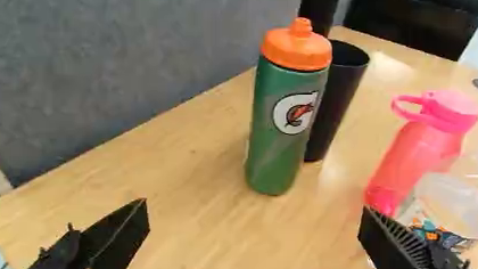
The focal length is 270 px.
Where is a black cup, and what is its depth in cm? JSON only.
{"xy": [337, 95], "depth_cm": 35.1}
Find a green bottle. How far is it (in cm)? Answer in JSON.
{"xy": [278, 120], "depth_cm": 29.3}
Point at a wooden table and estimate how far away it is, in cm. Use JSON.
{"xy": [186, 265], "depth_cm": 29.7}
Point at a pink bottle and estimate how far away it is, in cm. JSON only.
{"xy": [421, 147], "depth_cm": 29.7}
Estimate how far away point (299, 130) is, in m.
0.306
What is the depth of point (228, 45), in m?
0.591
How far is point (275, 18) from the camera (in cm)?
69.4
